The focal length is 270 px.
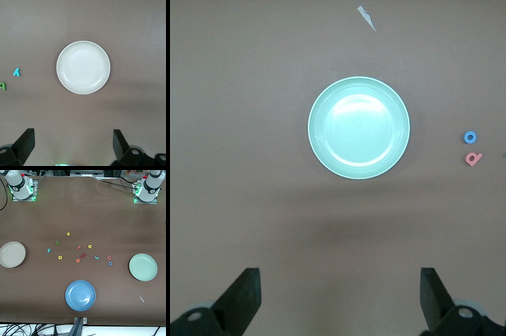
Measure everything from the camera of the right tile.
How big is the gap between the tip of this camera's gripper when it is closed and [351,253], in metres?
0.44

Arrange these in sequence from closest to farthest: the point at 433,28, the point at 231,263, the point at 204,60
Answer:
1. the point at 433,28
2. the point at 204,60
3. the point at 231,263

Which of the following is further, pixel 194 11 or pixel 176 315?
pixel 176 315

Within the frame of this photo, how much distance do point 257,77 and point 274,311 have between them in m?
0.51

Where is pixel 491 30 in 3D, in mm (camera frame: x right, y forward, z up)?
(301, 509, 270)

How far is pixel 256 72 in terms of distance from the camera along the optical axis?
1.802 ft

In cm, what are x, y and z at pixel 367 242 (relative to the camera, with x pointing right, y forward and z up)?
(6.4, 58.3, -16.2)

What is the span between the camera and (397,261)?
1.920 feet

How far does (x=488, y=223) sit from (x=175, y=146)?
0.68 metres

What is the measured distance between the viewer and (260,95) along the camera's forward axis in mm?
554

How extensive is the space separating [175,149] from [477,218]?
25.68 inches

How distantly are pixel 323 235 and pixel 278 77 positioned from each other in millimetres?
337

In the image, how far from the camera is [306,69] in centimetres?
54.2

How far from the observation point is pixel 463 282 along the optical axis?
58.3 cm

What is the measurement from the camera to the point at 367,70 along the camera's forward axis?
1.756ft

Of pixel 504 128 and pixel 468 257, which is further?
pixel 468 257

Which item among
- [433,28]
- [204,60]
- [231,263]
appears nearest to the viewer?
[433,28]

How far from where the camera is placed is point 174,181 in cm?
59.0

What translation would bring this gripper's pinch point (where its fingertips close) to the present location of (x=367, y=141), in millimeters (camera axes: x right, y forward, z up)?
(57, 384, 117)

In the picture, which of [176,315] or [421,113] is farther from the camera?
[176,315]

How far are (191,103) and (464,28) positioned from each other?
1.842ft

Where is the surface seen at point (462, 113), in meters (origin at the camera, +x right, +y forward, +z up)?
(0.253, 0.535, 0.111)

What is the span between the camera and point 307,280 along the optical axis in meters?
0.60

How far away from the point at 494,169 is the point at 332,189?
34.3cm

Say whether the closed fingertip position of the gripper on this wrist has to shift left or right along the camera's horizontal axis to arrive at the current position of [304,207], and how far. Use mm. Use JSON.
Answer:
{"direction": "left", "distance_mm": 71}

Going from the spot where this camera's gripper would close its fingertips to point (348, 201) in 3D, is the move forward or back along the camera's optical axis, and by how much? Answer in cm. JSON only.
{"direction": "forward", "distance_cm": 41.0}

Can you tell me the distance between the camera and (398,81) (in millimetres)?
534
